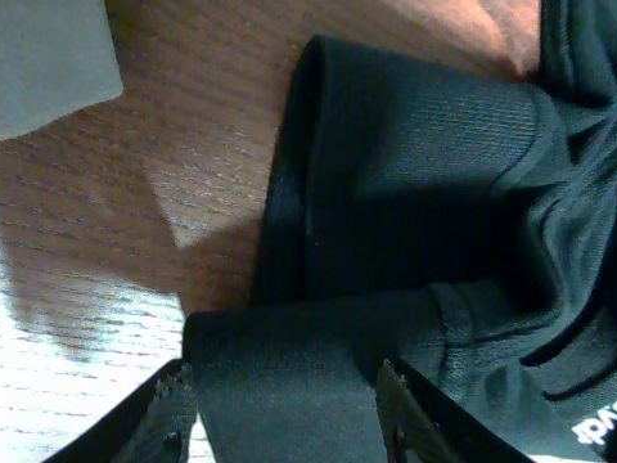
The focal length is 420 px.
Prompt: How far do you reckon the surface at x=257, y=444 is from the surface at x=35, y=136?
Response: 3.5 in

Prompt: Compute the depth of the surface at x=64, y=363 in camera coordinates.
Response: 4.0 in

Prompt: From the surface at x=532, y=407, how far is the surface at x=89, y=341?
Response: 5.5 in

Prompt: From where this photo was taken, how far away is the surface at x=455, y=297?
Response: 4.2 in

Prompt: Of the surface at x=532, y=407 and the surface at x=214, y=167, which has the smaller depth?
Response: the surface at x=214, y=167

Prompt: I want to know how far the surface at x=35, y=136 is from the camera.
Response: 3.3 in

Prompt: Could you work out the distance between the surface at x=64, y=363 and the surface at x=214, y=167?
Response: 2.5 in

